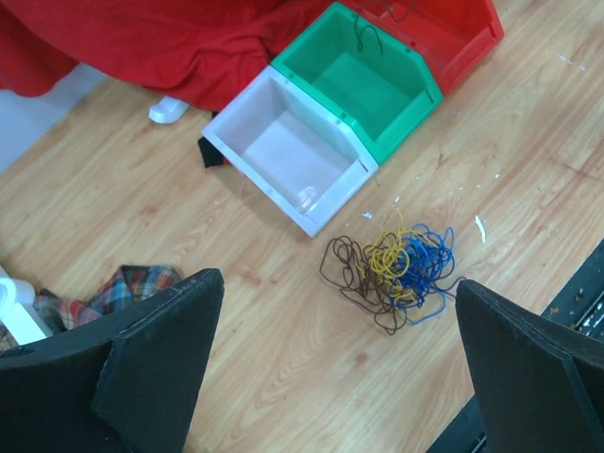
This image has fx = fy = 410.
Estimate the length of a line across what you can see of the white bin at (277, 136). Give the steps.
True span ≈ 18.5 cm
Edges: (237, 96), (347, 198)
Apparent span = √((347 − 237)² + (198 − 96)²) = 150 px
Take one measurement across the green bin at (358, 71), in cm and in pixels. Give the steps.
True span ≈ 18.4 cm
Edges: (309, 26), (417, 125)
Apparent span = √((417 − 309)² + (125 − 26)²) = 147 px
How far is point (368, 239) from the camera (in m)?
0.51
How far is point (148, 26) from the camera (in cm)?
52.4
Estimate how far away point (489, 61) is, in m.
0.55
